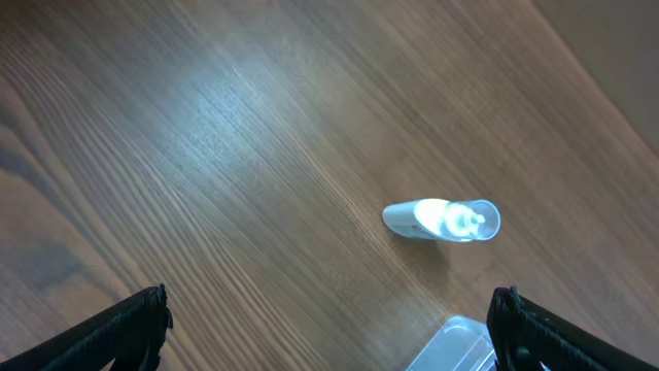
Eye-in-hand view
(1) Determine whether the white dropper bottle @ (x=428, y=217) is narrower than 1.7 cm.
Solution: No.
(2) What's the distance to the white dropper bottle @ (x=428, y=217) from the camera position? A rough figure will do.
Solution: 28 cm.
